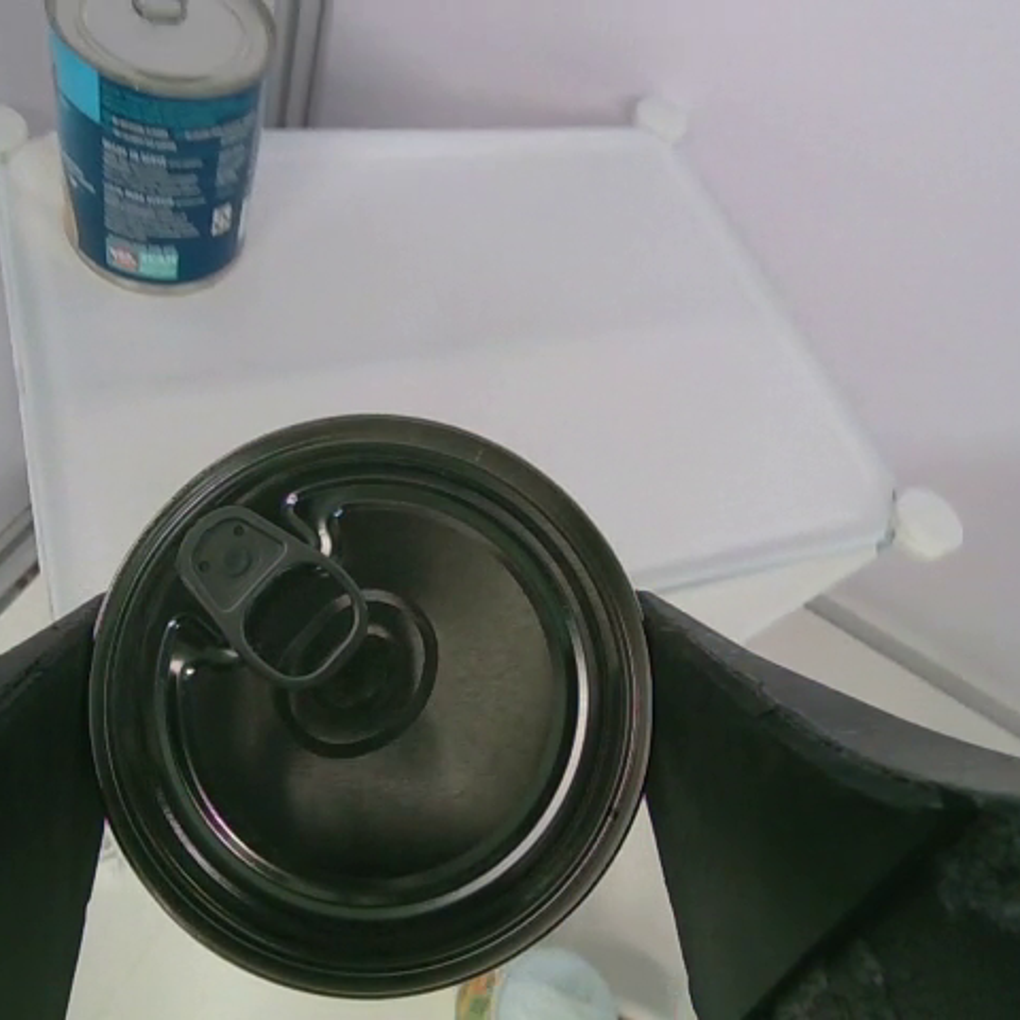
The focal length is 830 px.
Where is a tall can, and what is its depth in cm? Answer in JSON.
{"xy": [160, 79], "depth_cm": 29.4}
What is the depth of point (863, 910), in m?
0.071
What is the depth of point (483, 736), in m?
0.124
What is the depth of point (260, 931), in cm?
11.0
